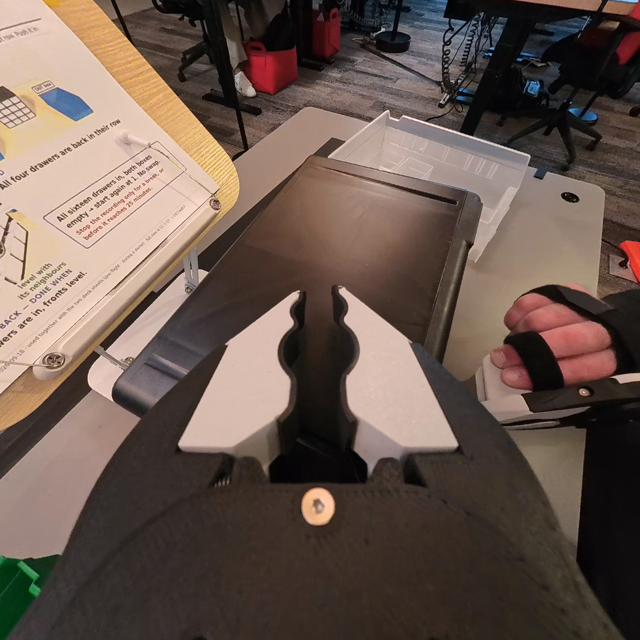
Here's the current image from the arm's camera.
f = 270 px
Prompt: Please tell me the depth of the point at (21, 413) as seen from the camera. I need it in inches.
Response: 7.5 inches

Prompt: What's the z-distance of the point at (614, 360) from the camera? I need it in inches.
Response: 8.1 inches

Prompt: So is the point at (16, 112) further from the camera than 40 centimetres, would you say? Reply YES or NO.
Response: NO

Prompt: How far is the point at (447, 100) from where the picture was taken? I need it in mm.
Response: 2216 millimetres

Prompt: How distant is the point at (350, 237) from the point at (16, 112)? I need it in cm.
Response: 26.7 centimetres

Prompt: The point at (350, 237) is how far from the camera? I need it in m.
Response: 0.196 metres

